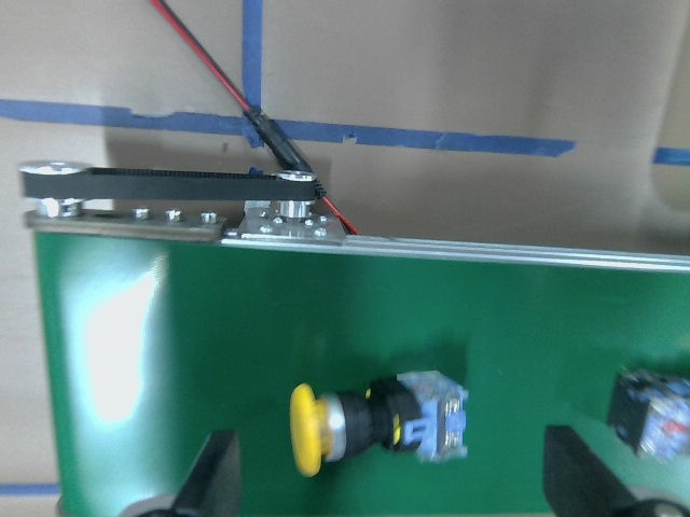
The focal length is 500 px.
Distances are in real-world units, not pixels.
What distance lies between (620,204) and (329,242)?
200mm

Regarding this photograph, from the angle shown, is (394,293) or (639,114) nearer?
(394,293)

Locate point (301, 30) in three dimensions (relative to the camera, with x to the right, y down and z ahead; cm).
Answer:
(-2.4, -11.9, 25.9)

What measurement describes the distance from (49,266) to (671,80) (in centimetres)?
34.1

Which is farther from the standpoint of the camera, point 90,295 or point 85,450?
point 85,450

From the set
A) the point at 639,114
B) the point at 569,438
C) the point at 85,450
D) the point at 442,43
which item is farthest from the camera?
the point at 639,114

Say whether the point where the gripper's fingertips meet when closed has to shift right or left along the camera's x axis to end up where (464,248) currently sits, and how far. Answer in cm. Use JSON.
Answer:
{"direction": "right", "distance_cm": 4.2}

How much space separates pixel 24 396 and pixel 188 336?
0.509ft

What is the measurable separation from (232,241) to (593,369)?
19.2cm

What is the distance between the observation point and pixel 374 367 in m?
0.240

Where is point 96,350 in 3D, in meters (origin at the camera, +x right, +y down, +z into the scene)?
(-0.112, 0.040, 0.222)

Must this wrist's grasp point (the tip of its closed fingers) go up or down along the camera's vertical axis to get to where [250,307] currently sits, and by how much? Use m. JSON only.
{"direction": "up", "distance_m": 0.036}

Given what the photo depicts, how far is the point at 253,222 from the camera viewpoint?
0.231m

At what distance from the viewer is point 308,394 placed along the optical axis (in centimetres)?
23.0

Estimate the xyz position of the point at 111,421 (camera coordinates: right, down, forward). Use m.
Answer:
(-0.110, 0.075, 0.233)

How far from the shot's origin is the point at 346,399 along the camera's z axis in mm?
230

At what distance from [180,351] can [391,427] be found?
0.332 ft

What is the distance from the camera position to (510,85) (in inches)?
11.04

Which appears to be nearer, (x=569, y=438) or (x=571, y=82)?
(x=569, y=438)

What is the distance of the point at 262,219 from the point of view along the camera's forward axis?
236 millimetres

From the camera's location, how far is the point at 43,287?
0.698 feet

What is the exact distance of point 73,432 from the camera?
0.233 meters

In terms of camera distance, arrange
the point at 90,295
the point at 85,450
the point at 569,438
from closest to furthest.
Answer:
1. the point at 569,438
2. the point at 90,295
3. the point at 85,450

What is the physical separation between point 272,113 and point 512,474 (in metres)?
0.234

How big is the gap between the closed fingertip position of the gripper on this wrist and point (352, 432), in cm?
6.5

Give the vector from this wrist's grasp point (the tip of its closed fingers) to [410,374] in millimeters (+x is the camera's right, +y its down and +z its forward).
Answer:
(18, -2, 83)

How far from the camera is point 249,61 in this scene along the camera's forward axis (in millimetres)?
261
